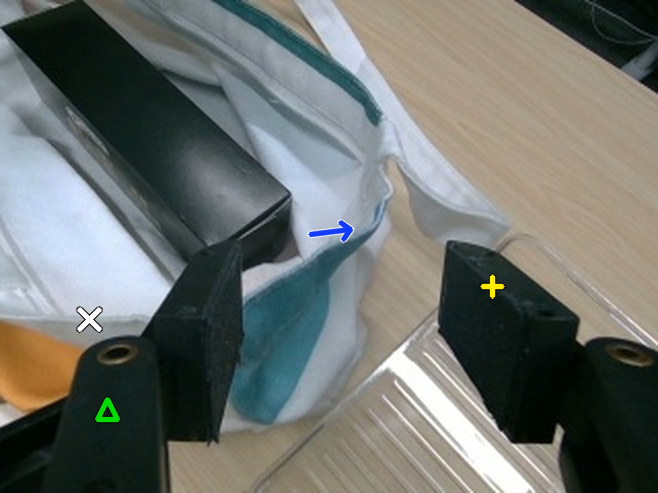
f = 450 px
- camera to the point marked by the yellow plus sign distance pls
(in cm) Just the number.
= 8.2
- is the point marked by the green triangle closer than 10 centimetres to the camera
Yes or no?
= Yes.
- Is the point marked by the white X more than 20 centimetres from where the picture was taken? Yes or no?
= No.
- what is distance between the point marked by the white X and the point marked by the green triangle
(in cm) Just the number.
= 9.8
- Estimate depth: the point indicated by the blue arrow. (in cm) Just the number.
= 18.7
